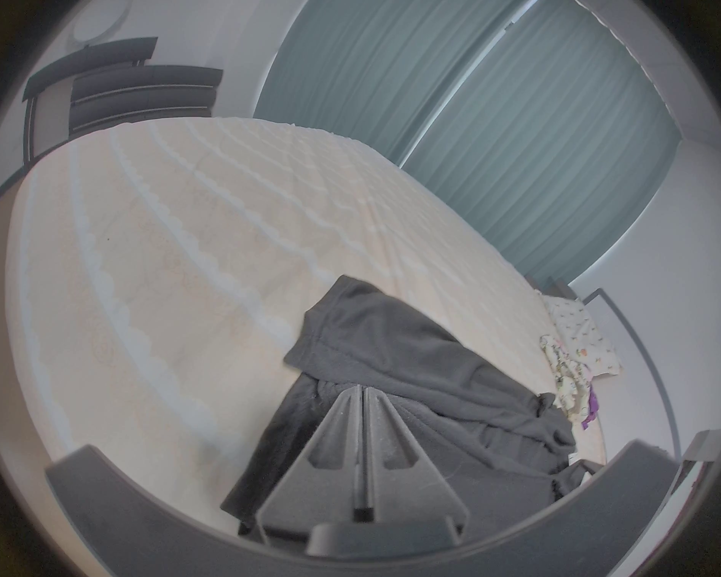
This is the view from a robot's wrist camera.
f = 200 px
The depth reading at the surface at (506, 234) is 132 centimeters.
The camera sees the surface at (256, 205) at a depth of 21 centimeters.
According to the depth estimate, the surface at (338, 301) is 16 centimeters from the camera.
